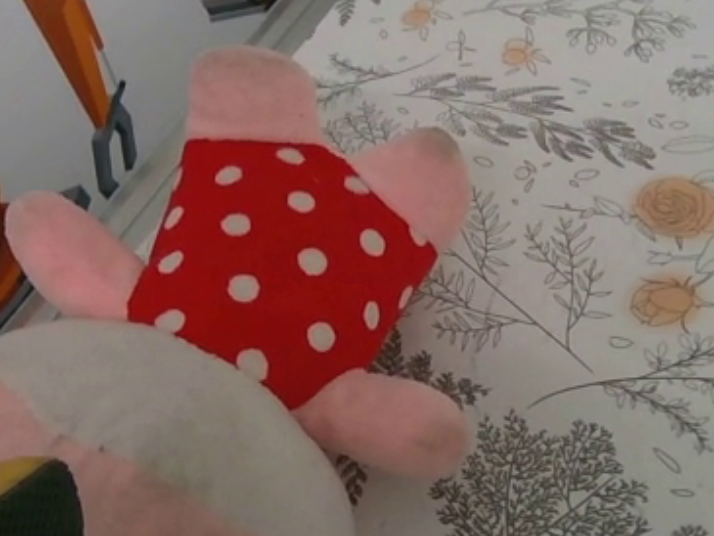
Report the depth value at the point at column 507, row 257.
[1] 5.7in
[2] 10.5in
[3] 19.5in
[2] 10.5in
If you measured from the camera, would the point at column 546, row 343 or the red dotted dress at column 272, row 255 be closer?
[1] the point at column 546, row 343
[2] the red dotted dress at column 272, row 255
[2] the red dotted dress at column 272, row 255
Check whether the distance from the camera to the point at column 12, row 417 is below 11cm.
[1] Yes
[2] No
[2] No
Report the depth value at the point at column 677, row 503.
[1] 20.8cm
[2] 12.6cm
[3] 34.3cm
[1] 20.8cm
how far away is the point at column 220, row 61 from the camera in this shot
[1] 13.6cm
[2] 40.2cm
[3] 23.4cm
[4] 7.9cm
[3] 23.4cm
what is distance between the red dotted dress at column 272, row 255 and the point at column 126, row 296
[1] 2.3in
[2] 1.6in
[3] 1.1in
[2] 1.6in
